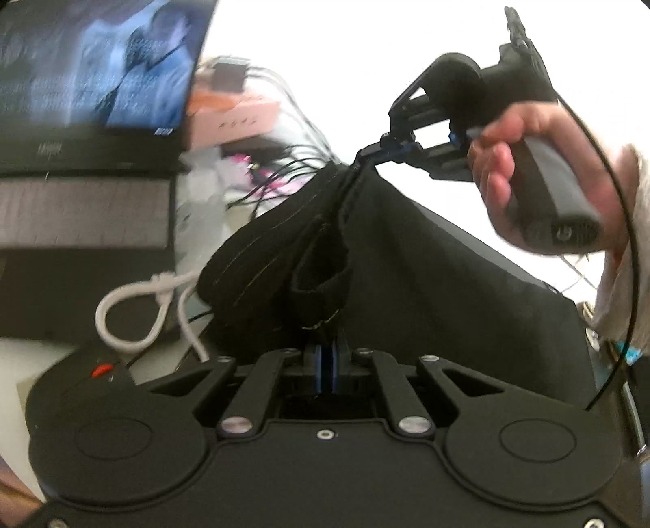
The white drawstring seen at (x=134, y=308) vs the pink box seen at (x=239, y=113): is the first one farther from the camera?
no

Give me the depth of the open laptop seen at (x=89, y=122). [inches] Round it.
10 inches

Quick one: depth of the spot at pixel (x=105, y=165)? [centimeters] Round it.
28 centimeters

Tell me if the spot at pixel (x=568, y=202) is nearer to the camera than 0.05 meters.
no

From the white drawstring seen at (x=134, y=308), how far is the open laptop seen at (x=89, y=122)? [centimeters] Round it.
25 centimeters

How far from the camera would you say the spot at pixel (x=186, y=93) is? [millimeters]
296 millimeters

